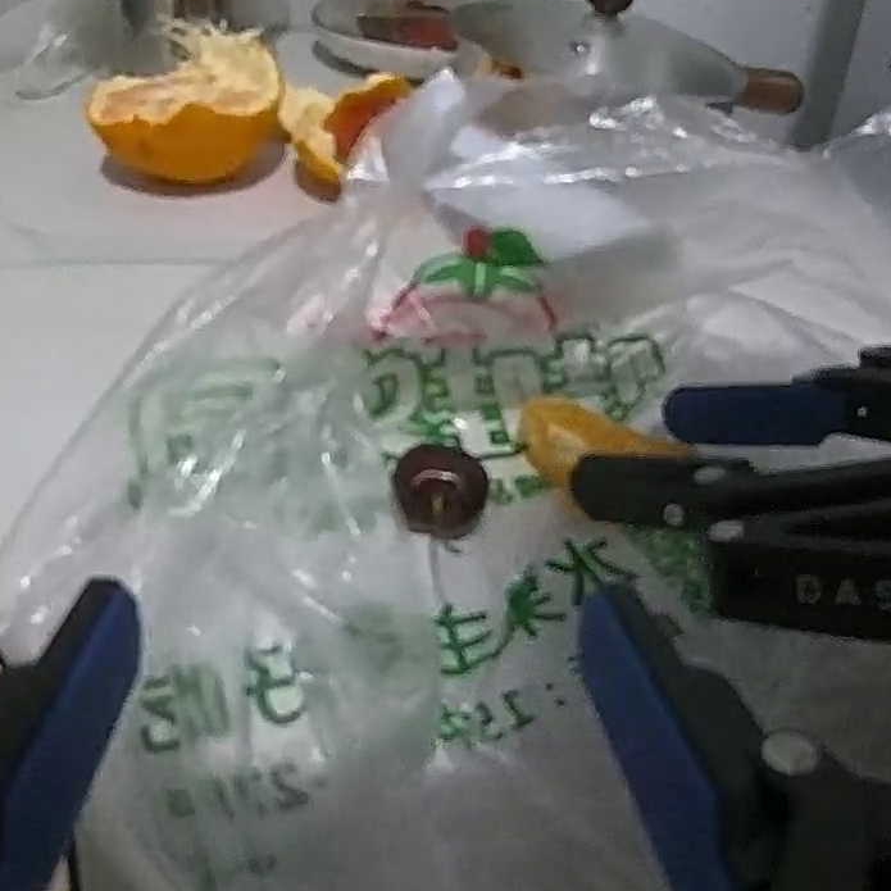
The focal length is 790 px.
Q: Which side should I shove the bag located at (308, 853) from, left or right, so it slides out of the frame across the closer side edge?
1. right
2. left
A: 1. right
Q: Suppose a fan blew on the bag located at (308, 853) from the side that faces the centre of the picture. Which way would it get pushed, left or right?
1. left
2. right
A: 1. left
